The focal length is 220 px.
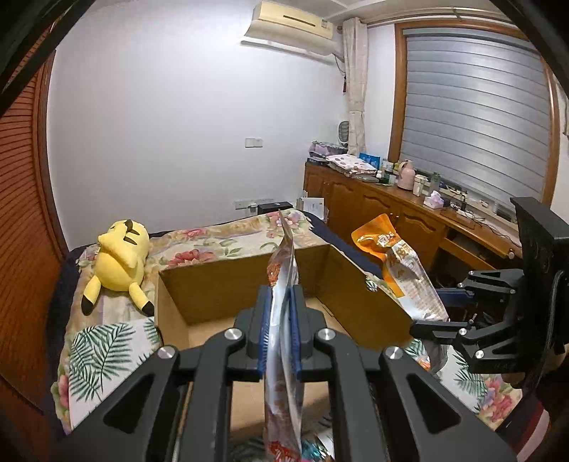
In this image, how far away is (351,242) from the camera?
185.9 centimetres

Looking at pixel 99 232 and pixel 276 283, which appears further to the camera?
pixel 99 232

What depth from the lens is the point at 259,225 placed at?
1305 millimetres

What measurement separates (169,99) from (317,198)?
1659 mm

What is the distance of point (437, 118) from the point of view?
1.267 metres

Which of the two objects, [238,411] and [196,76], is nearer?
[238,411]

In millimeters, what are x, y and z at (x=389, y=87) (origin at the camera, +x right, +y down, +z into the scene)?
(988, -1384, 1498)

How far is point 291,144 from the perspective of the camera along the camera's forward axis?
2.075 m

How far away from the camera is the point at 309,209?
2.148 m

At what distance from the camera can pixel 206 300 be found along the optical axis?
0.338 meters

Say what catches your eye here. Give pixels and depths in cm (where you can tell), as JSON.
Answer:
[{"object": "floral cover", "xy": [106, 341]}, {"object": "open cardboard box", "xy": [221, 288], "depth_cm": 34.1}, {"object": "yellow plush toy", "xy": [120, 259], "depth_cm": 65.2}, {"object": "flat silver snack packet", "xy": [284, 270], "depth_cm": 12.4}]

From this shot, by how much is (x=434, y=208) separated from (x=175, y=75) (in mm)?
2184

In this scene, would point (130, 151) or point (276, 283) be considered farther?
point (130, 151)

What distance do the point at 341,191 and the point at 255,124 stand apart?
99.4 cm

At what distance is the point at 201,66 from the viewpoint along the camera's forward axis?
131.2 centimetres

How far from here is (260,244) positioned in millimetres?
1155

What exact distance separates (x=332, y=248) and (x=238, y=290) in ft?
0.608

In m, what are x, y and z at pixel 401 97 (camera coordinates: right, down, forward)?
(1.059, -1.240, 1.446)
